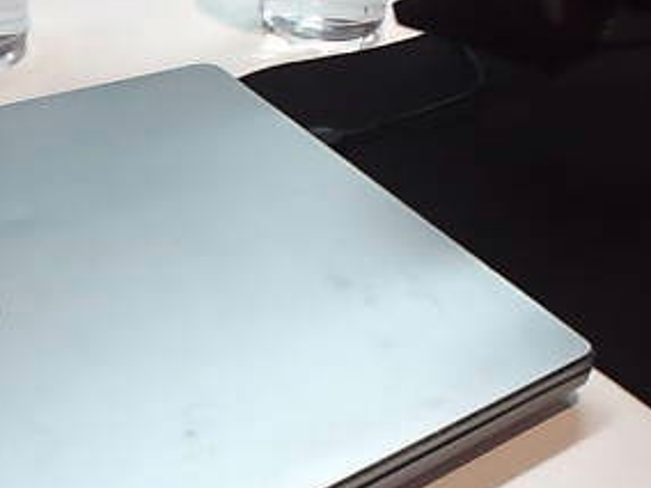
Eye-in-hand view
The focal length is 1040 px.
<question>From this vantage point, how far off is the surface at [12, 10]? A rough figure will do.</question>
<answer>About 47 centimeters.</answer>
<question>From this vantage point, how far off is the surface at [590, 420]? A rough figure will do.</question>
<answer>About 31 centimeters.</answer>
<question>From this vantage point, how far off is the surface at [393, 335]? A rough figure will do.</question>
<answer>About 31 centimeters.</answer>
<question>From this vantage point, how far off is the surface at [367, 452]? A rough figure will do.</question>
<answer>About 27 centimeters.</answer>
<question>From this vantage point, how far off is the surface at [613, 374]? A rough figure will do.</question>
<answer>About 33 centimeters.</answer>
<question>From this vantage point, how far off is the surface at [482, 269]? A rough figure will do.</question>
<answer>About 34 centimeters.</answer>
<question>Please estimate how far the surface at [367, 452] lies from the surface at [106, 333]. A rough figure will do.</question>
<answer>The distance is about 9 centimeters.</answer>
